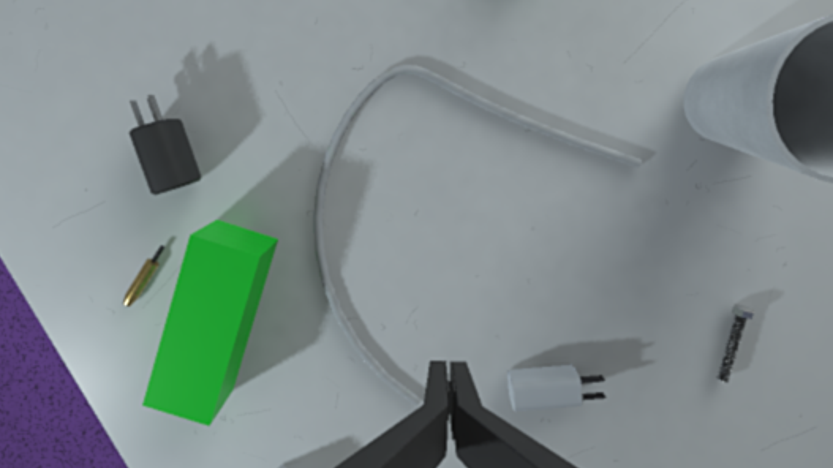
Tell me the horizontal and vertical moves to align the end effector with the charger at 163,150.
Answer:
Left by 6.8 inches and up by 1.9 inches
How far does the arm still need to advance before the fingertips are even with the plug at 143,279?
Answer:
9.2 inches
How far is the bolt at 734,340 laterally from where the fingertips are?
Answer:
Right by 8.5 inches
